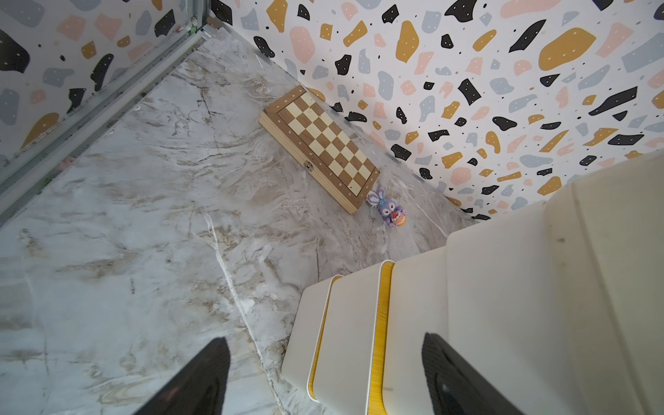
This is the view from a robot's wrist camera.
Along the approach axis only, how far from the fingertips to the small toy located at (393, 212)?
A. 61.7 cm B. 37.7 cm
B.
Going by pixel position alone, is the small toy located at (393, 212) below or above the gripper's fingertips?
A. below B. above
B.
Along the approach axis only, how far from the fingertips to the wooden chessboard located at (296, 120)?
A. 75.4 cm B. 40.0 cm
B.
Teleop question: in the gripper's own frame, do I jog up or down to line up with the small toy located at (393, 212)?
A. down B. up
A.
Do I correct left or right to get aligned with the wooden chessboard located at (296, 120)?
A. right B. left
B.
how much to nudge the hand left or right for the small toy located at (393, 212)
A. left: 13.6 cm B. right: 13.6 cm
B.
